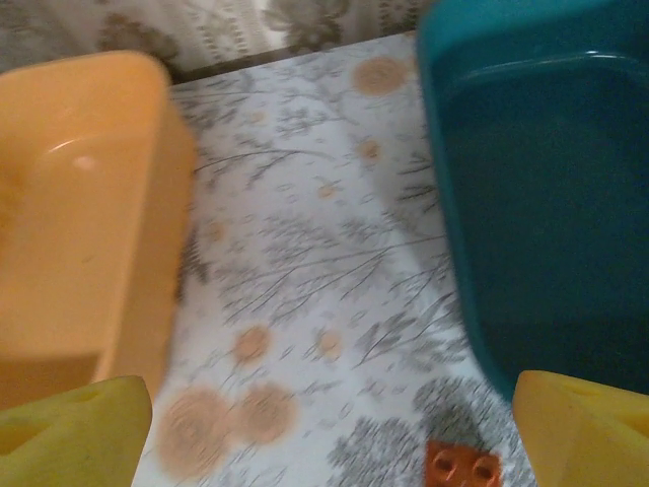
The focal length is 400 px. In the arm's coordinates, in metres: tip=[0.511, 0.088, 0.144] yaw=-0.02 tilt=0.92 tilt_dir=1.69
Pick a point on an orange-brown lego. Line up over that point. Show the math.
Orange-brown lego: at (460, 466)
Going straight down, the gripper lands at: (377, 420)
Gap right in the picture ≈ 0.037 m
Gap up in the picture ≈ -0.021 m
Picture right, in the arm's axes = (cos(yaw), sin(yaw)) = (cos(-0.02), sin(-0.02)) = (1.000, -0.020)
Picture up, in the arm's axes = (-sin(yaw), cos(yaw)) = (0.020, 1.000)
Move = gap right × picture right + gap up × picture up = 0.037 × (1.000, -0.020) + (-0.021) × (0.020, 1.000) = (0.037, -0.022) m
New position = tip + move = (0.511, 0.088) + (0.037, -0.022) = (0.548, 0.066) m
Distance to move = √(0.037² + (-0.022)²) = 0.043 m
Lined up before moving (within 0.02 m)? 0.043 ≥ 0.02, so no
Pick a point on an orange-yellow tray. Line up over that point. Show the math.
Orange-yellow tray: at (71, 204)
Going straight down, the gripper lands at: (377, 420)
Gap right in the picture ≈ -0.212 m
Gap up in the picture ≈ 0.151 m
Picture right, in the arm's axes = (cos(yaw), sin(yaw)) = (cos(-0.02), sin(-0.02)) = (1.000, -0.020)
Picture up, in the arm's axes = (-sin(yaw), cos(yaw)) = (0.020, 1.000)
Move = gap right × picture right + gap up × picture up = -0.212 × (1.000, -0.020) + 0.151 × (0.020, 1.000) = (-0.209, 0.155) m
New position = tip + move = (0.511, 0.088) + (-0.209, 0.155) = (0.302, 0.243) m
Distance to move = √((-0.209)² + 0.155²) = 0.260 m
Lined up before moving (within 0.02 m)? 0.260 ≥ 0.02, so no
